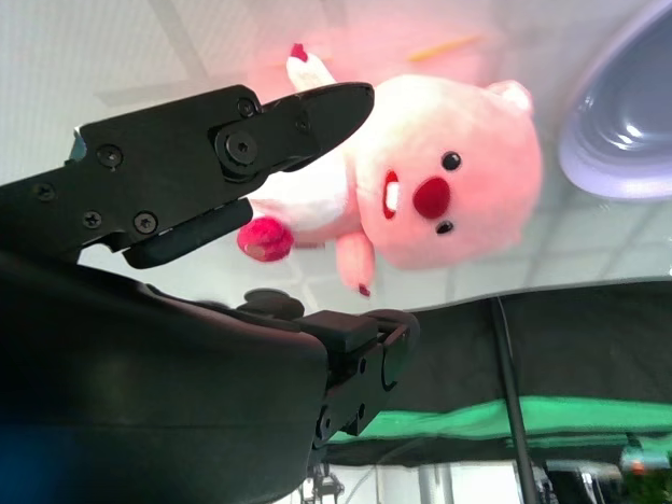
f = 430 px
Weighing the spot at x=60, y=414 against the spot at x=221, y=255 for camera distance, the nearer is the spot at x=60, y=414.
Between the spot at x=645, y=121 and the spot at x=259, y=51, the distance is 26.9 centimetres.
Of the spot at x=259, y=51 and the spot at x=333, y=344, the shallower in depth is the spot at x=333, y=344.
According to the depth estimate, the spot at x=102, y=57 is 23.6 centimetres from the camera.
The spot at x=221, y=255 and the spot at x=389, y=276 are 19.0 centimetres apart.
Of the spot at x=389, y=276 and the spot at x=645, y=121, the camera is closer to the spot at x=645, y=121.
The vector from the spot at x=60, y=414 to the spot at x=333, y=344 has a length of 6.9 centimetres.
